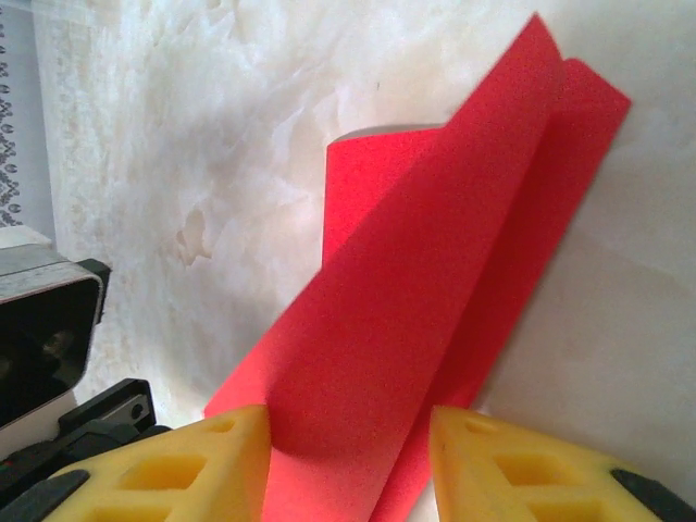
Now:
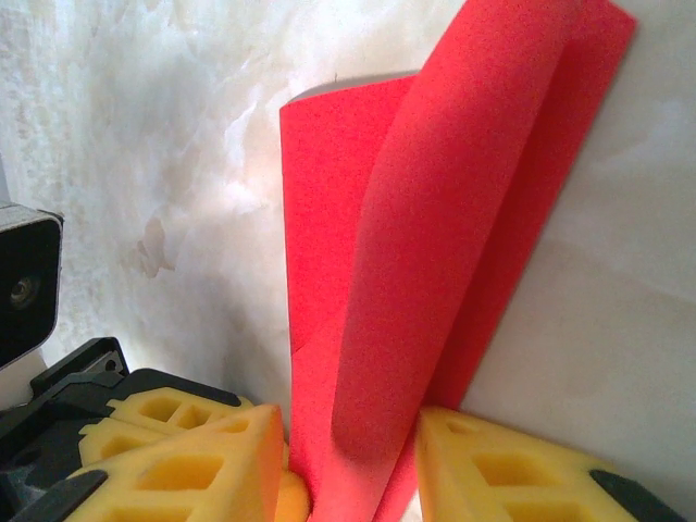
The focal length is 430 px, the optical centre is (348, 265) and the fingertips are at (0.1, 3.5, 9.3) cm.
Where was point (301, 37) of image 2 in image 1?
[350, 51]
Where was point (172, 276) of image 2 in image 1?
[208, 264]
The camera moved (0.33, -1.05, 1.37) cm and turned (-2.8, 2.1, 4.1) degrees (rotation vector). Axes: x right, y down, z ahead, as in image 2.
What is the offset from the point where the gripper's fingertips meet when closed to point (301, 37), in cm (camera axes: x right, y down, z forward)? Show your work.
Same point in image 1: (350, 51)
Lens distortion: small
With the camera's turn undone = (350, 51) rotated by (2.8, -2.1, -4.1) degrees = (318, 25)
Disparity in x = 318 - 301 = 17 px
Pixels from centre = 318 - 348 = -30 px
Depth = (focal length × move right - pixels from centre × move ahead) / disparity = (430 × 0.33 - (-30) × 1.37) / 17 = (141.9 - (-41.1)) / 17 = 183 / 17 = 10.8 cm
Right of the camera = (x - centre x) × depth / focal length = (301 - 348) × 10.8 / 430 = -1.2 cm
Down from the camera = (y - centre y) × depth / focal length = (37 - 265) × 10.8 / 430 = -5.7 cm
Offset = (right, down, depth) - fingertips = (-1.2, -5.7, 10.8) - (0.1, 3.5, 9.3) = (-1.3, -9.2, 1.5) cm
Between the fingers? no
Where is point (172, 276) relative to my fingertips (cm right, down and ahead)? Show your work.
Same point in image 1: (208, 264)
Lens distortion: small
With the camera's turn undone = (208, 264) rotated by (2.8, -2.1, -4.1) degrees = (190, 254)
Disparity in y = 254 - 276 = -22 px
Pixels from centre = 254 - 265 = -11 px
Depth = (focal length × move down - pixels from centre × move ahead) / disparity = (430 × (-1.05) - (-11) × 1.37) / (-22) = (-451.5 - (-15.07)) / (-22) = -436.43 / (-22) = 19.8 cm
Right of the camera = (x - centre x) × depth / focal length = (172 - 348) × 19.8 / 430 = -8.1 cm
Down from the camera = (y - centre y) × depth / focal length = (276 - 265) × 19.8 / 430 = 0.5 cm
Offset = (right, down, depth) - fingertips = (-8.1, 0.5, 19.8) - (0.1, 3.5, 9.3) = (-8.2, -3.0, 10.5) cm
Between the fingers? no
